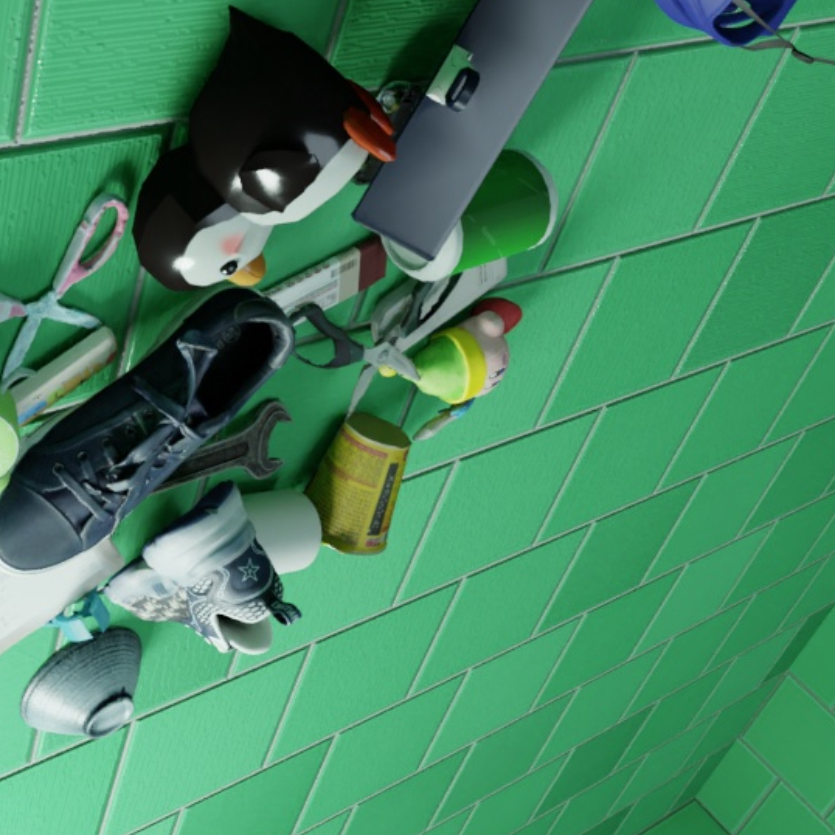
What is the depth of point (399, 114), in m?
1.08
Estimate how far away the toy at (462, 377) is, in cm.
135.8
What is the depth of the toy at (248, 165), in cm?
96.2
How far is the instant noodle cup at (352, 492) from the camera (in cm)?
137.3
